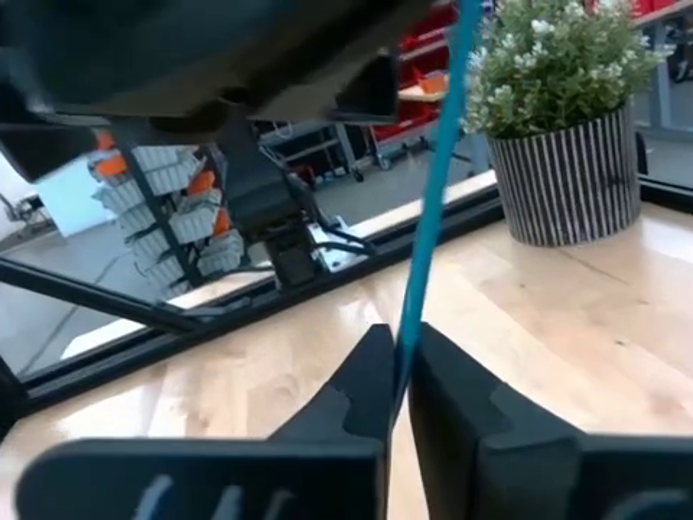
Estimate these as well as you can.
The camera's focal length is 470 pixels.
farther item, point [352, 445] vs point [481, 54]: point [481, 54]
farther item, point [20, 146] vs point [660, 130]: point [660, 130]
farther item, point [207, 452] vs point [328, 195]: point [328, 195]
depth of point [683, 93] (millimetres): 3285
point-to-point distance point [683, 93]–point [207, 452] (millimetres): 4222
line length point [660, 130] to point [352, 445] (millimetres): 3339
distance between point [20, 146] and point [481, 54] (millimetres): 369
